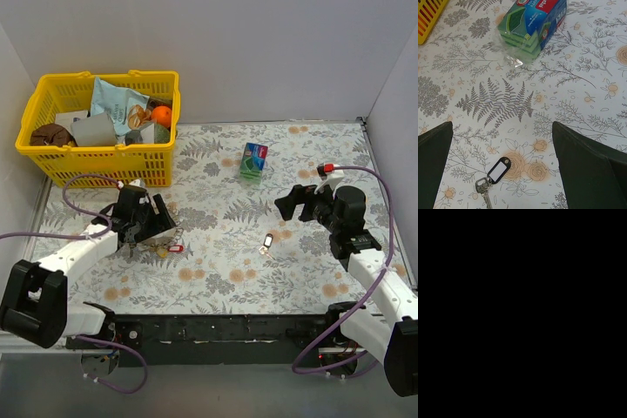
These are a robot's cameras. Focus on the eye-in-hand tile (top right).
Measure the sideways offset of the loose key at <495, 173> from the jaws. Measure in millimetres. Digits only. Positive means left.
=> 12
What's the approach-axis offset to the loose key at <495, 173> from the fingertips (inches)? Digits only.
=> 0.6
